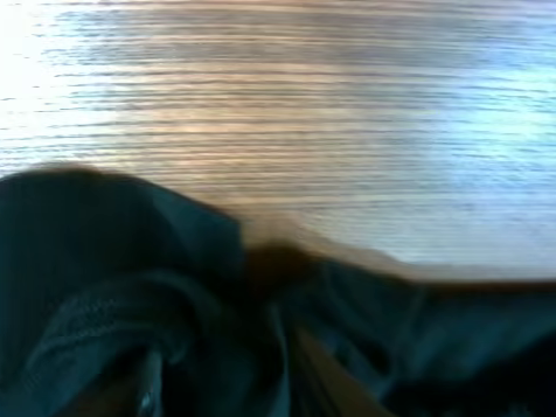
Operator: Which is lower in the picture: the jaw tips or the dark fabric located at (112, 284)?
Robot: In the picture, the jaw tips appear lower than the dark fabric located at (112, 284).
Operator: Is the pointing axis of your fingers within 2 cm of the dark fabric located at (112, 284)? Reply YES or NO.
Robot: NO
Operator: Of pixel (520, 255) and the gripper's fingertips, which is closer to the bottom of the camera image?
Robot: The gripper's fingertips are nearer the bottom of the camera image than pixel (520, 255).
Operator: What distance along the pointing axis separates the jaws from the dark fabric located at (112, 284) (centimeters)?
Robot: Estimated 4.0 cm.
